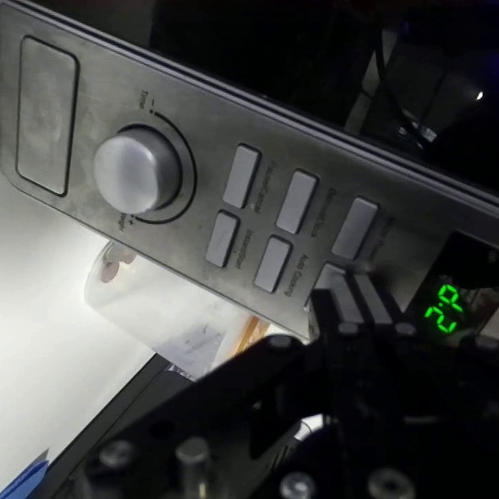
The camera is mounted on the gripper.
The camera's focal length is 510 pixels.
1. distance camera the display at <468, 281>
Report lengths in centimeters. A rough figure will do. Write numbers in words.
seventeen centimetres
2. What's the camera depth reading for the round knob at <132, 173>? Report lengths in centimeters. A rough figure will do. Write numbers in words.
nineteen centimetres
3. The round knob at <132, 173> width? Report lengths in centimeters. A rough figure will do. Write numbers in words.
three centimetres
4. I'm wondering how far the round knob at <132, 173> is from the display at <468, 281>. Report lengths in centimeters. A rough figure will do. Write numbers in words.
thirteen centimetres
